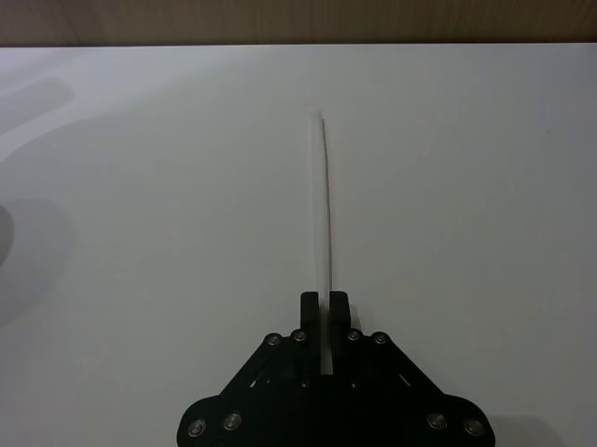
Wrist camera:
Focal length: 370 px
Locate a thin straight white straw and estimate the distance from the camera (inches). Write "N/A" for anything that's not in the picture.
(326, 204), 9 inches
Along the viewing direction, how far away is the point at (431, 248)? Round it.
approx. 8 inches
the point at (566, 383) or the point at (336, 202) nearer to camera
the point at (566, 383)
